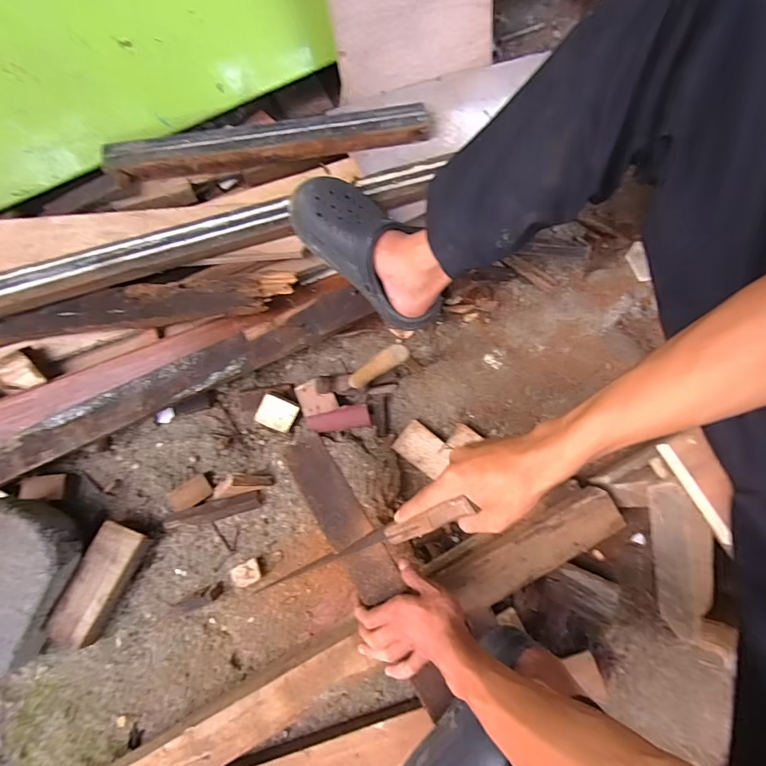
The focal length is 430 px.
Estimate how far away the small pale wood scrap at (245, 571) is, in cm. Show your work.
Edges: (230, 582), (260, 567)
Real span across the view ≈ 4.8 cm
Apparent span = √((260 - 230)² + (582 - 567)²) = 34 px
Depth = focal length · real span / apparent span = 430 · 4.8 / 34 = 60.7 cm
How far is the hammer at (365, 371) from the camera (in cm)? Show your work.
Edges: (318, 392), (410, 352)
Real span across the view ≈ 14.6 cm
Apparent span = √((410 - 318)² + (392 - 352)²) = 100 px
Depth = focal length · real span / apparent span = 430 · 14.6 / 100 = 62.8 cm
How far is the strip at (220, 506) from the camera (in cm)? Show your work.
Edges: (165, 525), (264, 495)
Real span across the view ≈ 15.6 cm
Apparent span = √((264 - 165)² + (525 - 495)²) = 103 px
Depth = focal length · real span / apparent span = 430 · 15.6 / 103 = 65.1 cm
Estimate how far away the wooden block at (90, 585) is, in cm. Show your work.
Edges: (129, 528), (61, 651)
Real span across the view ≈ 20.0 cm
Apparent span = √((129 - 61)² + (651 - 528)²) = 141 px
Depth = focal length · real span / apparent span = 430 · 20.0 / 141 = 61.0 cm
